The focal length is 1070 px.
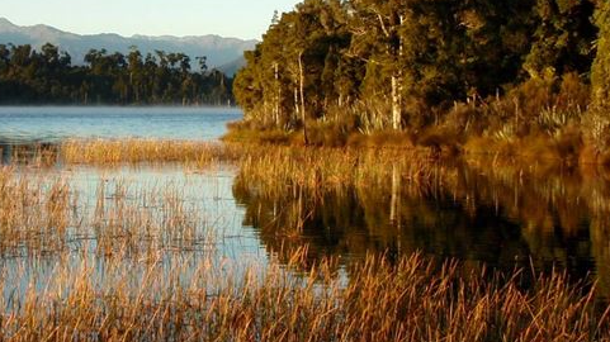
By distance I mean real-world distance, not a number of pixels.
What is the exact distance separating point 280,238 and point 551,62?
36.6m

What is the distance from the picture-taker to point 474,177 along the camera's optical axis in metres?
38.2

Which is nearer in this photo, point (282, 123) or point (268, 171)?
point (268, 171)

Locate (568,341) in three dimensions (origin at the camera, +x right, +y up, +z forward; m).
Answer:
(2.72, -1.78, 11.54)

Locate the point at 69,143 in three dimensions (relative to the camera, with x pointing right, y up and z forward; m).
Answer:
(-10.66, 1.25, 47.84)

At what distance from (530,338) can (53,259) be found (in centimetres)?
907

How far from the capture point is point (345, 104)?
219 ft

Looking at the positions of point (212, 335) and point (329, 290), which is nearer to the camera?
point (212, 335)

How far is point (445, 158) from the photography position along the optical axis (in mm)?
47904

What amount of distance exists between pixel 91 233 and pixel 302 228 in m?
4.92

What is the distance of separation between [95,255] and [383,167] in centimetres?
2270

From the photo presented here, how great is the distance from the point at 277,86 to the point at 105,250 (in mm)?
54216

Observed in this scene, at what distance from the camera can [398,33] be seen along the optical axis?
53.5m

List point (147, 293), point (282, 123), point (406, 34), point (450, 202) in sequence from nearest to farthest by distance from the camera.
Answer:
1. point (147, 293)
2. point (450, 202)
3. point (406, 34)
4. point (282, 123)

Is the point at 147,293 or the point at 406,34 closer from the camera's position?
the point at 147,293

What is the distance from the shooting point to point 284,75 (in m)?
71.5

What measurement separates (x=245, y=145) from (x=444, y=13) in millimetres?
13334

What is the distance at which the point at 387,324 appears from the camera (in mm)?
11757

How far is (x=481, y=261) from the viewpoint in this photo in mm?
19574

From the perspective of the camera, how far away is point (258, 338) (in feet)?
38.6

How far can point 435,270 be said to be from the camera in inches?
724

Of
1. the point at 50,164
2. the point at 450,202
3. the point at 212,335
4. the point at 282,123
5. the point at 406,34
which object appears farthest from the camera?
the point at 282,123

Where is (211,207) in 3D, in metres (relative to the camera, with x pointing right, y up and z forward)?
(-2.39, -0.92, 27.28)
